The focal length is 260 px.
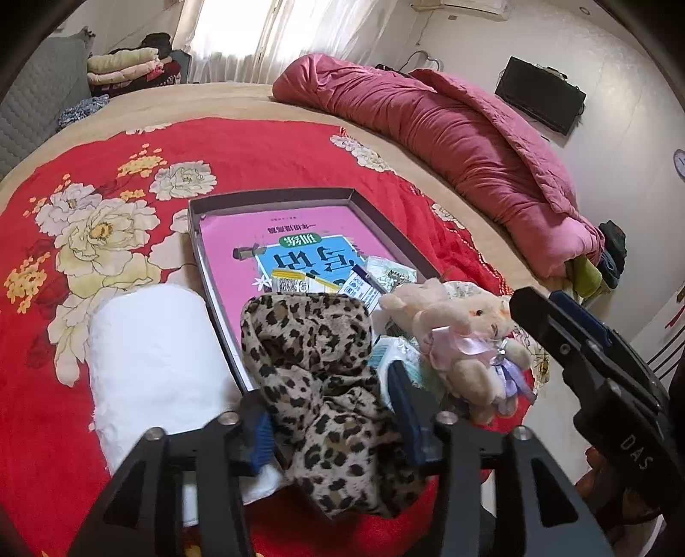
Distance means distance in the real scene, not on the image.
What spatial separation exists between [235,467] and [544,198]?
669 mm

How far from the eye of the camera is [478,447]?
0.06 metres

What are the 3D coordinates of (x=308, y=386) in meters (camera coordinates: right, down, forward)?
(-0.012, 0.033, 0.097)

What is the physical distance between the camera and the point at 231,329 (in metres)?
0.19

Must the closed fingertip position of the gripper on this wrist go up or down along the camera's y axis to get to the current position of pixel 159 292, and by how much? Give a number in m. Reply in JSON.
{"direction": "up", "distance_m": 0.039}

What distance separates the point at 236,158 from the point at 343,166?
0.21 meters

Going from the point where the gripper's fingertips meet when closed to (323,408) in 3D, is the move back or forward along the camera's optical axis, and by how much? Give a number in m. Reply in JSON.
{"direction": "back", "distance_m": 0.031}

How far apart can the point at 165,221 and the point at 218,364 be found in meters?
0.22

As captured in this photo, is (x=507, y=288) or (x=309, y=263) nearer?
(x=309, y=263)

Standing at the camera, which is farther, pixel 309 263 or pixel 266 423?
pixel 309 263

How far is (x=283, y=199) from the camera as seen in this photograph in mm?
302

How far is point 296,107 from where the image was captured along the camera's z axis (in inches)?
31.99

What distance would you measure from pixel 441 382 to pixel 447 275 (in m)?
0.22

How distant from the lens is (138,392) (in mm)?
84

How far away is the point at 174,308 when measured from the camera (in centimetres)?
12.2

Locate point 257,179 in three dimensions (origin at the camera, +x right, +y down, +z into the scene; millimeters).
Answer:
(-129, -187, 366)

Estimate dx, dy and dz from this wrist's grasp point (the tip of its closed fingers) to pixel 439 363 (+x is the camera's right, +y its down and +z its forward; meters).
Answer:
(0.055, 0.000, 0.003)

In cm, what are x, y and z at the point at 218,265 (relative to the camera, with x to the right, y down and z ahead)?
(-11.3, -3.1, 22.4)

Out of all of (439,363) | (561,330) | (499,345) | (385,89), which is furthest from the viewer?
(385,89)

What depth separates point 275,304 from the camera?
10.7cm

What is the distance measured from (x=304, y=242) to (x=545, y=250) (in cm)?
49.1

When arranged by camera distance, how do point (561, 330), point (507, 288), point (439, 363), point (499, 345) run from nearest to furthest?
point (561, 330) < point (439, 363) < point (499, 345) < point (507, 288)

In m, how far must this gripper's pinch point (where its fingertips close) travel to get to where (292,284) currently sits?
0.10

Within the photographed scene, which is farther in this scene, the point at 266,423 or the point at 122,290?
the point at 122,290

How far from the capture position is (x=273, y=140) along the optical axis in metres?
0.47

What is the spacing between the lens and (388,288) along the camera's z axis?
0.23 m

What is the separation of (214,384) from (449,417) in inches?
3.96
